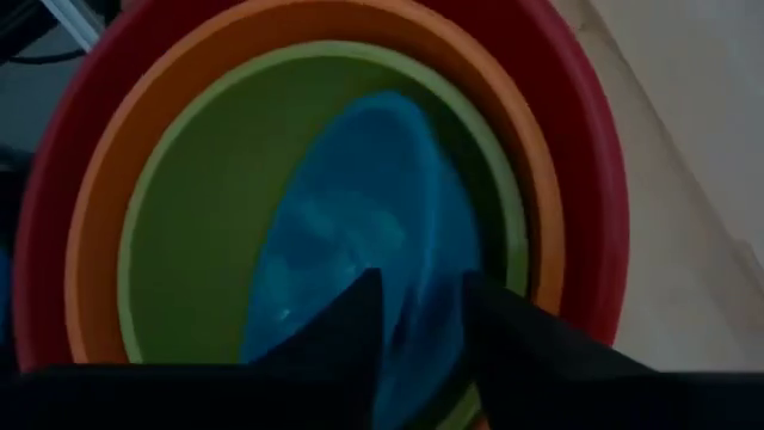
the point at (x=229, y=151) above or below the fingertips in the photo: above
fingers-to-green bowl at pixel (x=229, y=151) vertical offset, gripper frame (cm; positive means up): 2.1
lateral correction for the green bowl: left
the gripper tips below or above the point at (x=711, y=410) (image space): above
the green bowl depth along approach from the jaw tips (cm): 8.2
